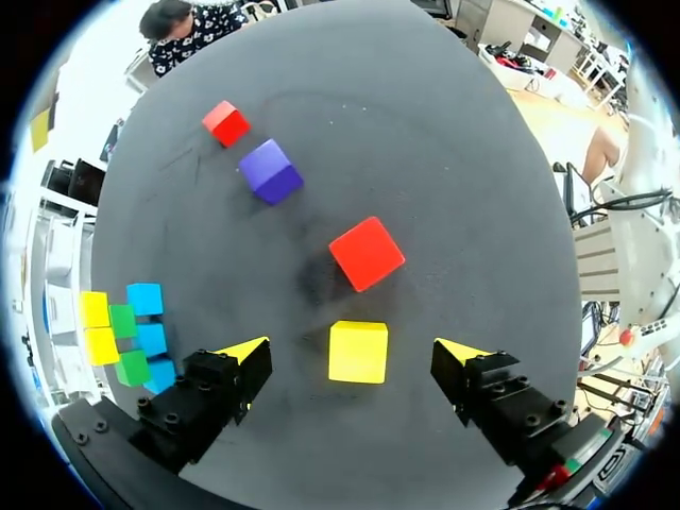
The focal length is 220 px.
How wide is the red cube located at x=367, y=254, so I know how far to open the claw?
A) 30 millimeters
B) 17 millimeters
A) 30 millimeters

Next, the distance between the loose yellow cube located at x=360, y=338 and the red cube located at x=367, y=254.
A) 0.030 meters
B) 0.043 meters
B) 0.043 meters

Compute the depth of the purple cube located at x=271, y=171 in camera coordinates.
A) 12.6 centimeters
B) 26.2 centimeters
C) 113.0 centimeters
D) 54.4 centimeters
A) 12.6 centimeters

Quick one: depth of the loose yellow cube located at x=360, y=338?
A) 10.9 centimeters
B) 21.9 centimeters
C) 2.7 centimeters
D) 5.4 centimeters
A) 10.9 centimeters

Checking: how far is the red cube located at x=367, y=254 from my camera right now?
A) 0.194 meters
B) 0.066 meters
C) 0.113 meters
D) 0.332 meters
C) 0.113 meters

